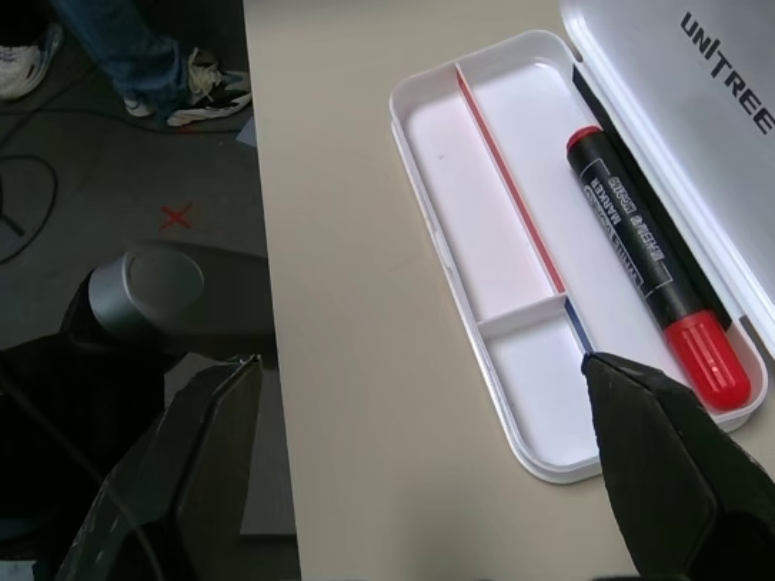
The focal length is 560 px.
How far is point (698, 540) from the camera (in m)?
0.079
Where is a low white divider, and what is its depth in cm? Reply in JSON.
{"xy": [524, 313], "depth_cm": 21.1}
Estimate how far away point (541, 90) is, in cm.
25.7
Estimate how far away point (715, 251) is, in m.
0.195
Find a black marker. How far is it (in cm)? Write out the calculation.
Position in the image: (638, 237)
Edge pixels: (575, 133), (737, 409)
Span in pixels = sqrt((737 - 575)^2 + (409 - 133)^2) = 320 px
Real span ≈ 12.3 cm
Distance = focal length * real span / span in pixels = 560 * 12.3 / 320 = 21.5 cm
